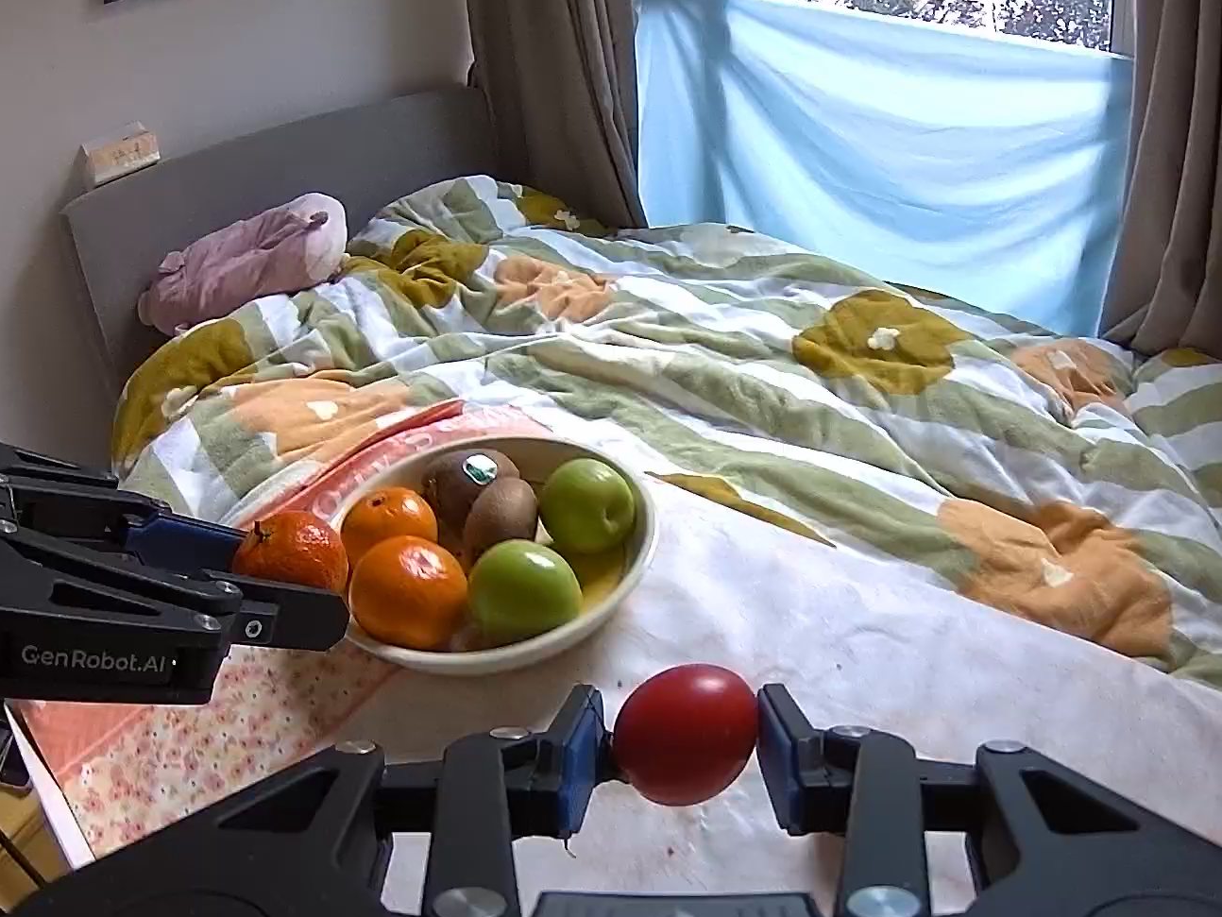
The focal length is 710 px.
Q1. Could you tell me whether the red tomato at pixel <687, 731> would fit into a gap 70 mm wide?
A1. yes

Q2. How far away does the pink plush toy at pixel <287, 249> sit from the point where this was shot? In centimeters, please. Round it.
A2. 100 cm

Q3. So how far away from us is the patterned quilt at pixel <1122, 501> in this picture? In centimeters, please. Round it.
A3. 71 cm

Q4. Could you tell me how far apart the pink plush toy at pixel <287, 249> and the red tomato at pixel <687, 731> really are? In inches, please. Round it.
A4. 48 in

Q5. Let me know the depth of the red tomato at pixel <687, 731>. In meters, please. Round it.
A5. 0.13 m

